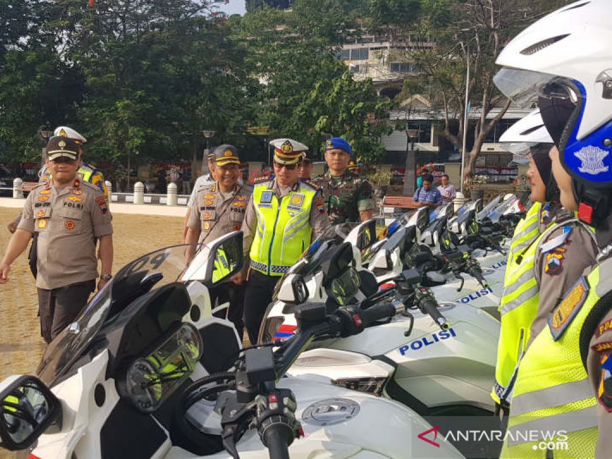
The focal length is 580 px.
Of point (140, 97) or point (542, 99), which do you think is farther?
point (140, 97)

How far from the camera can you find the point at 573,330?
109cm

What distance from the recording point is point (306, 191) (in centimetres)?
458

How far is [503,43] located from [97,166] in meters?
22.8

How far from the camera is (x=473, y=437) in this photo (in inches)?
92.5

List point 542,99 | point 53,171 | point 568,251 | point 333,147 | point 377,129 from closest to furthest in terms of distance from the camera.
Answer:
1. point 542,99
2. point 568,251
3. point 53,171
4. point 333,147
5. point 377,129

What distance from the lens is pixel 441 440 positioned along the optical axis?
186 cm

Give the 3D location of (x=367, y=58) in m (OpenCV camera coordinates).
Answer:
(6.07, -16.95, 57.08)

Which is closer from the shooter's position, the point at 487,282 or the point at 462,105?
the point at 487,282

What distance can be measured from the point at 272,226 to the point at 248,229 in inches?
13.2

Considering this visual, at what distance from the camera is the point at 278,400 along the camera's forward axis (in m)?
1.20

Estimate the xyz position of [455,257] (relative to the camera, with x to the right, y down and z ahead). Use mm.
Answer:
(1046, 194, 4029)

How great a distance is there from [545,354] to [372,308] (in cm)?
59

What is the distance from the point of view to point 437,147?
4154cm

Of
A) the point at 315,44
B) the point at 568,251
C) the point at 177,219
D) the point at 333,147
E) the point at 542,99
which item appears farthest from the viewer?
the point at 315,44

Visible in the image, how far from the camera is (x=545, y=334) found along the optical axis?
125 centimetres

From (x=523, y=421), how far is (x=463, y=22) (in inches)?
1229

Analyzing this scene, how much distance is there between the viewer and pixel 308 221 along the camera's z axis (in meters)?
4.55

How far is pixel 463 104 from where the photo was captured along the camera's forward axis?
3095 centimetres

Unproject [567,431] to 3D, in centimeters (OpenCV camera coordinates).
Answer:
(55, 43, 122)

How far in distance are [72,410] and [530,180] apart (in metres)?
2.41

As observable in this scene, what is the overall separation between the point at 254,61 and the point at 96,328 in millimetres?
36518

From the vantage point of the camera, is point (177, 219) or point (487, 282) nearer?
point (487, 282)
